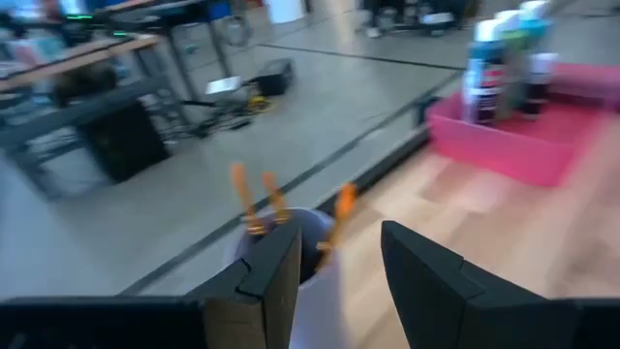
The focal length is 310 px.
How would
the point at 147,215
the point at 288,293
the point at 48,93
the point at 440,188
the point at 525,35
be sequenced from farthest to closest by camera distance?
the point at 48,93, the point at 147,215, the point at 525,35, the point at 440,188, the point at 288,293

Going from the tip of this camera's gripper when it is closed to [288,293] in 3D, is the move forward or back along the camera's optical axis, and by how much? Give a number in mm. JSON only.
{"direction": "back", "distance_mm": 27}

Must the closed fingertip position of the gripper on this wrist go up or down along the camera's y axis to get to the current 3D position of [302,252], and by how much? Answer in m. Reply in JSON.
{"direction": "down", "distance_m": 0.041}

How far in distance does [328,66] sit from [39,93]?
262.5 cm

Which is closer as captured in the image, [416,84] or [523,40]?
[523,40]

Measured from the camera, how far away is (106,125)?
210.8cm

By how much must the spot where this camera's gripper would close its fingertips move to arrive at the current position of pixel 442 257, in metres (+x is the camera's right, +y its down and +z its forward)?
(0.021, 0.000, -0.034)

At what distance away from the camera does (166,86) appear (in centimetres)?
248.1

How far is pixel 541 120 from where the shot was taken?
1.637 feet

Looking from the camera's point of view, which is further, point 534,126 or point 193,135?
point 193,135

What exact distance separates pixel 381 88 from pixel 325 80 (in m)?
0.663

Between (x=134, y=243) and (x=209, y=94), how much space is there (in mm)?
1807

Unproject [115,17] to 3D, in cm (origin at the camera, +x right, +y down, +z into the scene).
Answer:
(-156.5, -126.6, 246.6)

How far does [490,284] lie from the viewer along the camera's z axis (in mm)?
63

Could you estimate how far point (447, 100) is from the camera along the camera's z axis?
48.6 centimetres

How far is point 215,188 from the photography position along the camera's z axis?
2035 millimetres

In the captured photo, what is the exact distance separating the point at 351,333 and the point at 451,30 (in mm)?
4336

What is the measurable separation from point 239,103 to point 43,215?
1.785 metres

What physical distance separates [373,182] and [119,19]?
9.459ft

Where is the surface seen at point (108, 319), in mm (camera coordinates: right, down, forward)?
(-23, 16, 35)

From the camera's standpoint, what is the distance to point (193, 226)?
1772mm

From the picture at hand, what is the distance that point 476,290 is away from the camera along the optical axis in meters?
0.060

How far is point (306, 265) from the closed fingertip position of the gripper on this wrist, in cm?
15.1

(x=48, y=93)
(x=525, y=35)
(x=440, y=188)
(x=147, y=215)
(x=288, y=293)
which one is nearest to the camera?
(x=288, y=293)

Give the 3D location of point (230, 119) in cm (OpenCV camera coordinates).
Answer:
(-75.3, -52.5, 286.0)

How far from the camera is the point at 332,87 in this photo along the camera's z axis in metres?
3.032

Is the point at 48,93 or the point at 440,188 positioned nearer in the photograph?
the point at 440,188
